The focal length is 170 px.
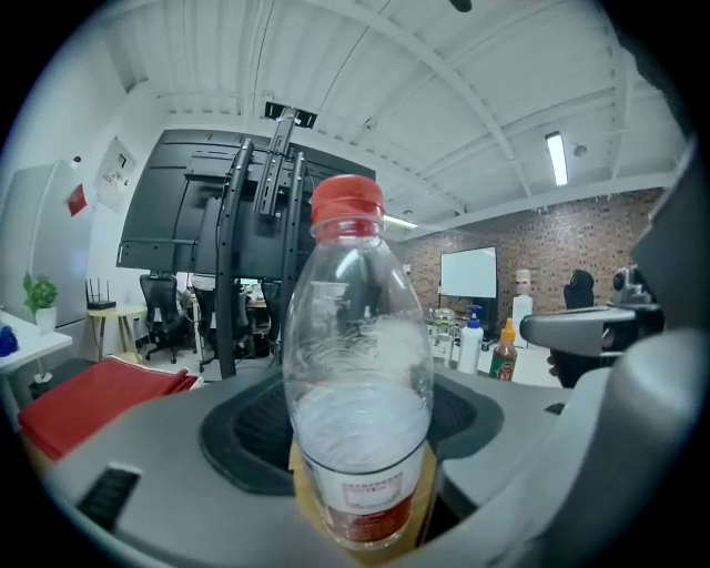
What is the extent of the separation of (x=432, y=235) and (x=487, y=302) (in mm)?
2510

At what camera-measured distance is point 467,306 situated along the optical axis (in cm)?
327.4

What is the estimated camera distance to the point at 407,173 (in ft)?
8.837

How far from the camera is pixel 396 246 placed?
591.7 centimetres

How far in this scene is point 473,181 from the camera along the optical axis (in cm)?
265.0

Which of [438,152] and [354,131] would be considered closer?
[354,131]

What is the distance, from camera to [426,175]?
276.9 centimetres

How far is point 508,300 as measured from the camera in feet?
9.267

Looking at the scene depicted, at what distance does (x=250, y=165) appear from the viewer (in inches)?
21.80

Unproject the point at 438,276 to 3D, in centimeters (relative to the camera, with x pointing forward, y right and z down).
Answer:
(440.1, 233.8, -13.8)

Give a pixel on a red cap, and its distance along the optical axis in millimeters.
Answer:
[347,199], 69 millimeters

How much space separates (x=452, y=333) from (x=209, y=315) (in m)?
2.114

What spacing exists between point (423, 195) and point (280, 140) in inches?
147.05

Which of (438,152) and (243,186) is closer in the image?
(243,186)

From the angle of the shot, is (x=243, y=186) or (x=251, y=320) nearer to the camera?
(x=243, y=186)

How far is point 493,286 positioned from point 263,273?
354.7 cm

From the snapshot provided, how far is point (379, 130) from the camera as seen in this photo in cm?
183.7

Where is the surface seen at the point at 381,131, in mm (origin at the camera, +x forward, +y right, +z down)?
(1851, 365, -2065)
